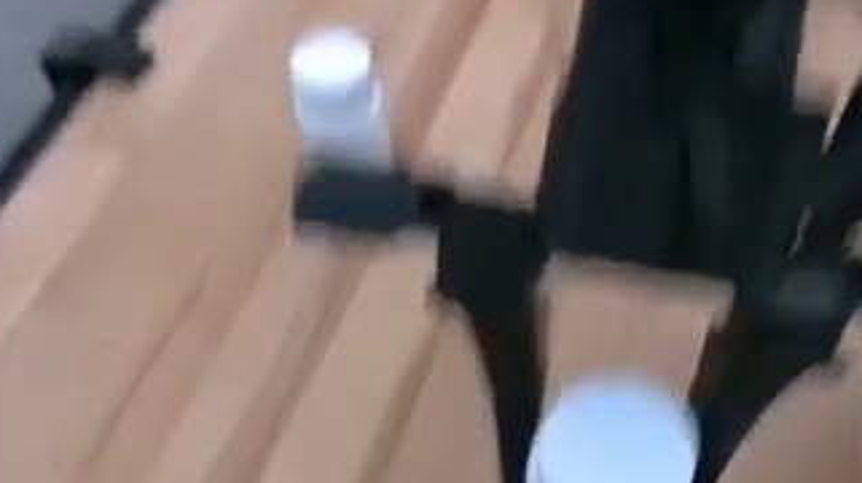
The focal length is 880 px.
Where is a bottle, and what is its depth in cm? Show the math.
Location: (337, 95)
Edge pixels: (294, 109), (381, 93)
Span in pixels = √((381 - 294)² + (109 - 93)²) = 88 px
Actual span ≈ 3.9 cm
Distance = focal length × actual span / span in pixels = 880 × 3.9 / 88 = 39.0 cm
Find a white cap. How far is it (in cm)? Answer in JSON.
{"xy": [610, 468], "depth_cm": 19.8}
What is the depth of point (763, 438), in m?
0.37
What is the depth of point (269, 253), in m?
0.41
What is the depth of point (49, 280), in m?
0.41
